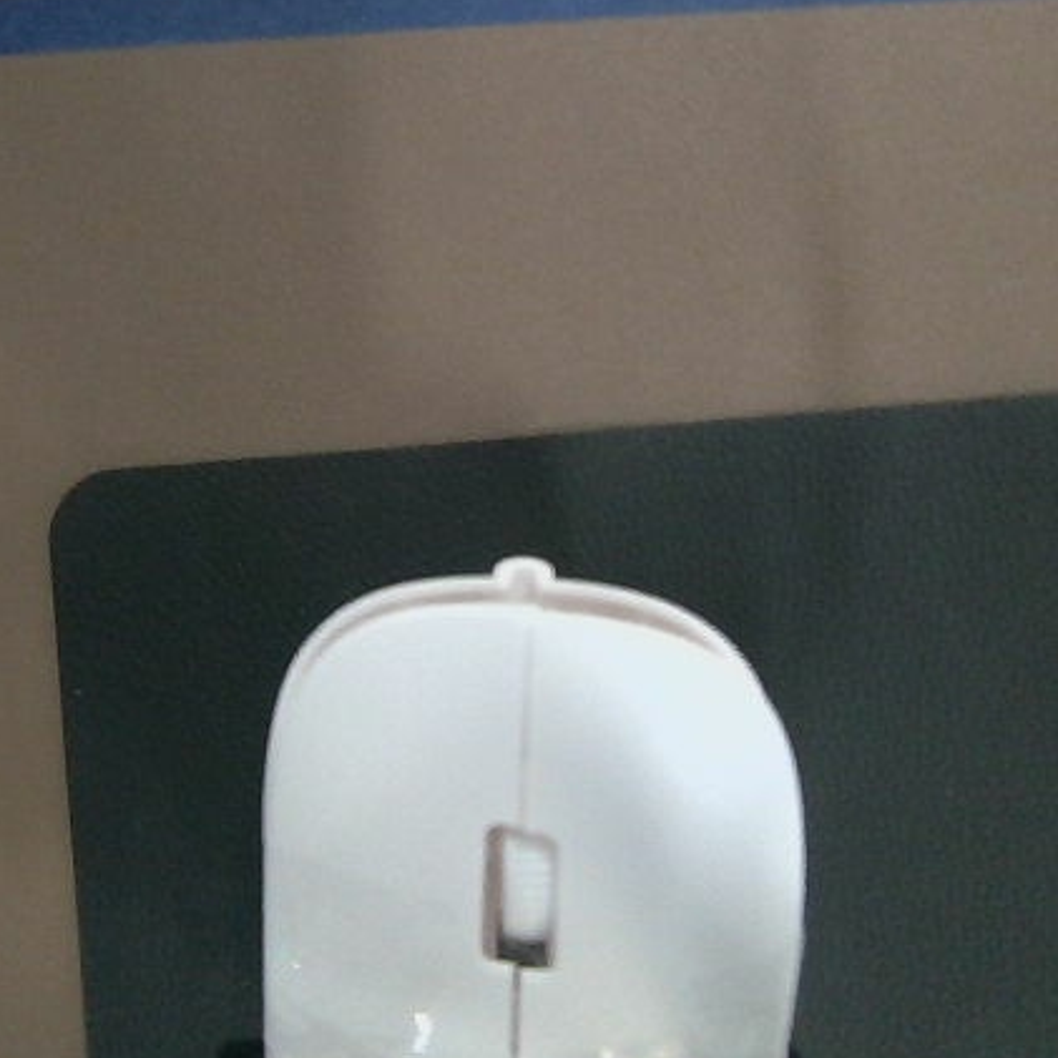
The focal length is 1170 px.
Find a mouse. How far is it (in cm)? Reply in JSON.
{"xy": [531, 802], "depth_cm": 13.7}
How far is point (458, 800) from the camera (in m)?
0.138
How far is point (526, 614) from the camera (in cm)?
14.2
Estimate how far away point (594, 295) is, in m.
0.181
